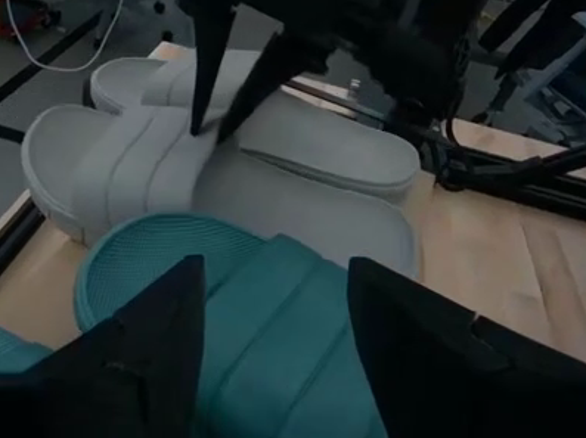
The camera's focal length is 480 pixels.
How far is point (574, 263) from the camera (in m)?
0.57
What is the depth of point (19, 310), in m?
0.41
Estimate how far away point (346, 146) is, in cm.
36.5
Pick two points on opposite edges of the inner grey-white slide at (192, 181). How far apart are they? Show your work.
True span ≈ 24.2 cm
Opposite edges: (23, 165), (385, 201)
Apparent span = sqrt((385 - 23)^2 + (201 - 165)^2) = 364 px
